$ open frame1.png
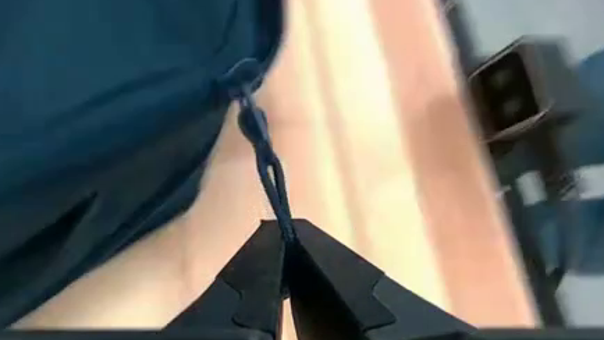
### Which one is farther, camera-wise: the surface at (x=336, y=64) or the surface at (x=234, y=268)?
The surface at (x=336, y=64)

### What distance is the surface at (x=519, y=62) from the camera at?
About 0.254 m

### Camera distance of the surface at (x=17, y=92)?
About 0.195 m

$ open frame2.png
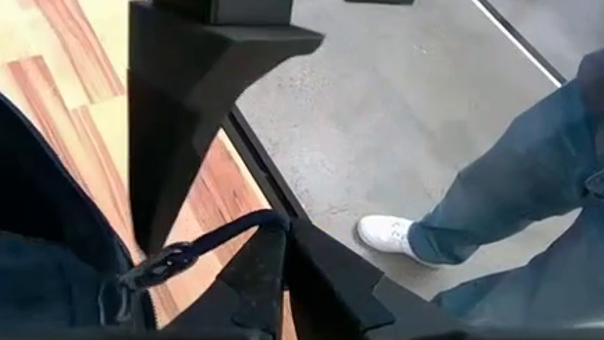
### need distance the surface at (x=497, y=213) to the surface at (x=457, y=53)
About 1.060 m

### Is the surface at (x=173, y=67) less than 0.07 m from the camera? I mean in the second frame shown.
No

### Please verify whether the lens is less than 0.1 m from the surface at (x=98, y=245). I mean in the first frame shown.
No

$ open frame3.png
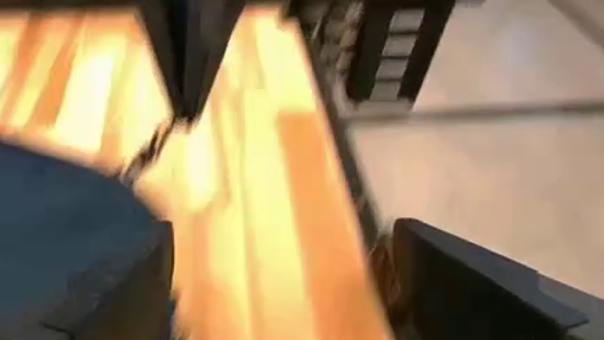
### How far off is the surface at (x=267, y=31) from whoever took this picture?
About 0.570 m

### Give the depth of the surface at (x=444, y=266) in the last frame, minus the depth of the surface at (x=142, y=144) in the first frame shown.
-0.112 m

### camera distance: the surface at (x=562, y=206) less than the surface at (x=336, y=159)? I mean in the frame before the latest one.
Yes

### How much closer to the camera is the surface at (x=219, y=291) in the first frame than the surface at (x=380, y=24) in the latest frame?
0.586 m

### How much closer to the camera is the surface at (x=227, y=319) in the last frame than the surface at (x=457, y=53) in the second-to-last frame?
1.602 m

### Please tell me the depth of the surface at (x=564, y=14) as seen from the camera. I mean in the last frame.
About 2.589 m

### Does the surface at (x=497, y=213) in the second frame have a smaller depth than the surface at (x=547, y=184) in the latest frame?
Yes

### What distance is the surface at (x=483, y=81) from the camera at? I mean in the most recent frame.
About 2.109 m

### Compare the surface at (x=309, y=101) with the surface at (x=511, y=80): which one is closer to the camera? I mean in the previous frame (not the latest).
The surface at (x=309, y=101)

